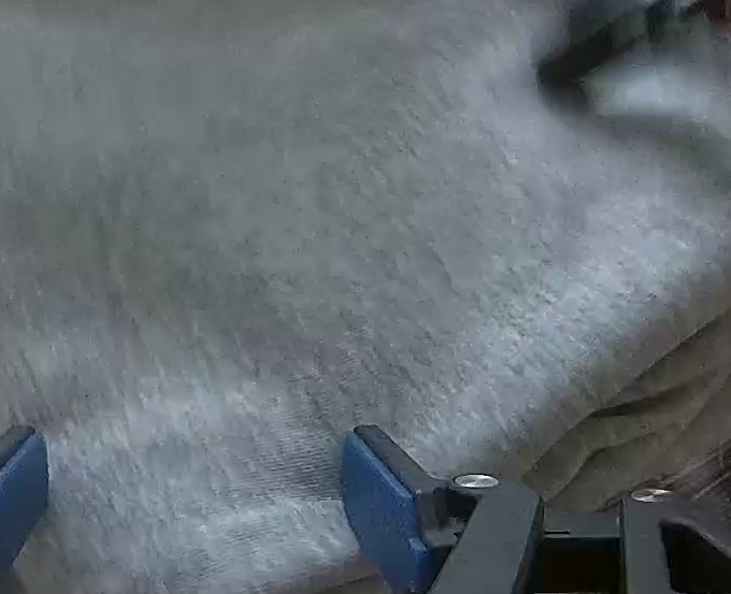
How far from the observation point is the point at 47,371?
0.143m

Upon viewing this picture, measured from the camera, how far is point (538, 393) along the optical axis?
0.142 metres

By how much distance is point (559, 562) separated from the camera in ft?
0.332

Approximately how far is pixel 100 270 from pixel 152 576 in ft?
0.219

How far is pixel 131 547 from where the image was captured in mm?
121

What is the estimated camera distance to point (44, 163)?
0.554 ft

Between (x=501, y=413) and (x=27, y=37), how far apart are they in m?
0.143

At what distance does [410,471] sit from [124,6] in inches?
5.63

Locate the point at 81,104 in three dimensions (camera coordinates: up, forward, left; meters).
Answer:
(0.045, 0.178, 0.065)

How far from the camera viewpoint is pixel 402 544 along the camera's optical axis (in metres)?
0.107

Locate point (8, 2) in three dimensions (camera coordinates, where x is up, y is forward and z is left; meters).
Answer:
(0.077, 0.187, 0.090)

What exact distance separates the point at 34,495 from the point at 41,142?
88 mm

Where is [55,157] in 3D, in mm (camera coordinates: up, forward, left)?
(31, 170, 68)

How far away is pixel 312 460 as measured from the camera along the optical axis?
136 mm

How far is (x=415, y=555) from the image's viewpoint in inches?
4.05

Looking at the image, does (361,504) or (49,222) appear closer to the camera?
(361,504)

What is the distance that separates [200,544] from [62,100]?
0.367ft

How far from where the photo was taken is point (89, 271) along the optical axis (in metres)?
0.157

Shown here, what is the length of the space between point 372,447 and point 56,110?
0.110 metres
